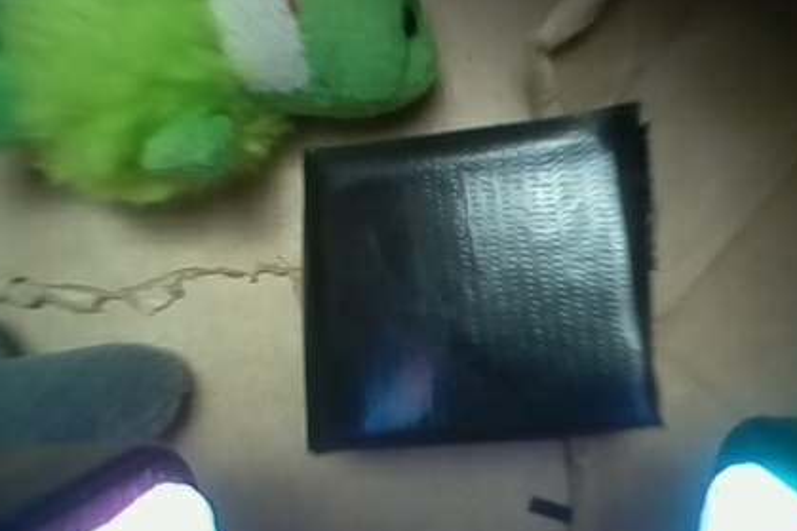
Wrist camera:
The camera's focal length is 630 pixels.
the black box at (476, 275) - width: 1.8 in.
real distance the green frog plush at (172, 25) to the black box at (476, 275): 2.0 in.
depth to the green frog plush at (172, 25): 3.2 in.
